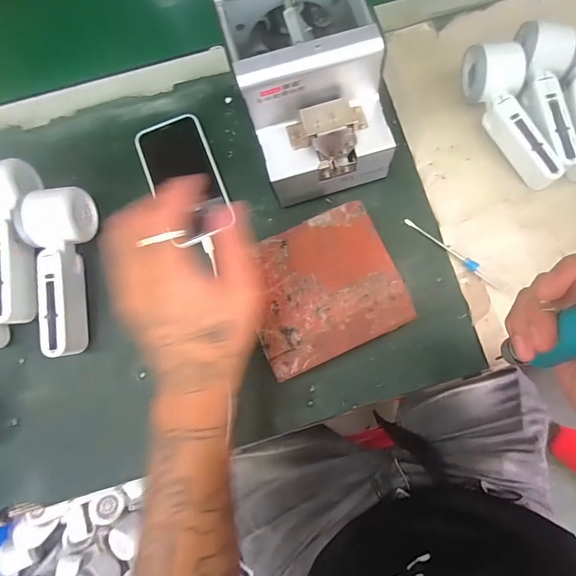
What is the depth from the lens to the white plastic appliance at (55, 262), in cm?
40.3
